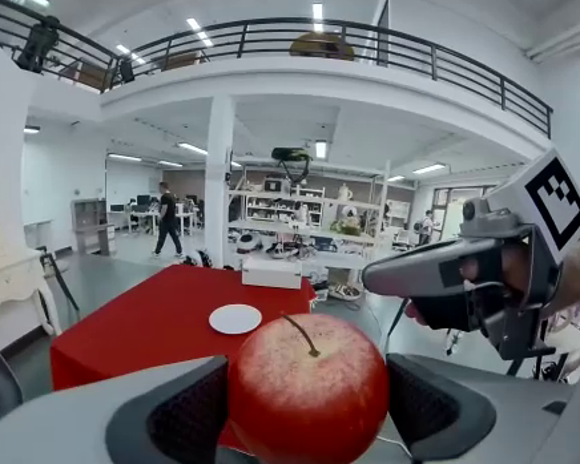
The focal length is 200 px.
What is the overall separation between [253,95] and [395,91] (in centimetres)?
171.8

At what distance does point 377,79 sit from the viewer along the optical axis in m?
1.97

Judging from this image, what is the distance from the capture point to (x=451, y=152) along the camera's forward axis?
3407 millimetres

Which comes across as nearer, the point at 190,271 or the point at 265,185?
the point at 190,271

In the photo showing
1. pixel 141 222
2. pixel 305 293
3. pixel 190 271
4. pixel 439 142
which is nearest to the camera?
pixel 305 293

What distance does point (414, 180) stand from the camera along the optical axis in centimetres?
484.9

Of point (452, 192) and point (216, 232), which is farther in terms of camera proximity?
point (452, 192)

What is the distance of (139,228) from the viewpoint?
5.98 m

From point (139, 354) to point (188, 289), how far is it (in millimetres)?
373

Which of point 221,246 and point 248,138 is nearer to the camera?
point 221,246

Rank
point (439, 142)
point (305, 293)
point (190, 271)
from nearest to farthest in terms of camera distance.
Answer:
point (305, 293), point (190, 271), point (439, 142)

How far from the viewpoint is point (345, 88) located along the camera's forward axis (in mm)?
2112

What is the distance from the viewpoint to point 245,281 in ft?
2.69

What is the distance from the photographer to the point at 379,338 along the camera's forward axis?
1.56 m

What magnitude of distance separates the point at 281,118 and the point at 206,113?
1.37m

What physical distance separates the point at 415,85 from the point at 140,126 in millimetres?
5063

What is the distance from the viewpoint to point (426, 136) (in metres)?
3.12

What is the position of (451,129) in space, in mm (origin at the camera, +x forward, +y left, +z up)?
(2097, -2100, 1454)

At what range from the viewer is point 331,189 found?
5292 millimetres

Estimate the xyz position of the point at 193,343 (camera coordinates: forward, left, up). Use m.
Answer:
(0.444, 0.253, -0.278)

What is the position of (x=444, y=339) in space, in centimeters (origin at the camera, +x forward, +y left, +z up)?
(146.4, -152.6, -103.5)

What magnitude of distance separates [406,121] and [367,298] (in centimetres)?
291.1

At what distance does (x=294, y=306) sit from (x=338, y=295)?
1.69 metres
